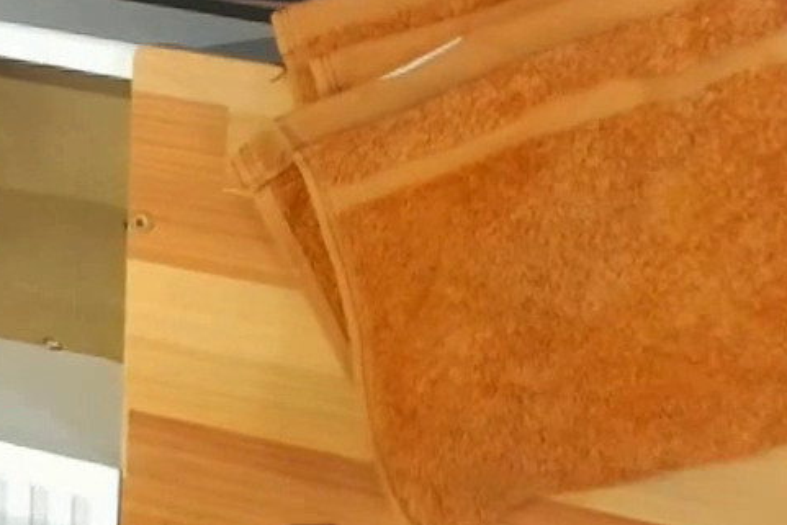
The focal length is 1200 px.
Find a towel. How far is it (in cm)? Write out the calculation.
Location: (550, 205)
Edge pixels: (500, 0), (630, 480)
Size in the image = √((630 - 500)² + (480 - 0)²) = 497 px
Physical size ≈ 16.1 cm
Distance = focal length · physical size / size in the image = 1200 · 16.1 / 497 = 38.9 cm
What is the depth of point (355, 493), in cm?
45.6
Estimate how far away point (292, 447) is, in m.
0.456
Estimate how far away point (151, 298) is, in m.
0.448
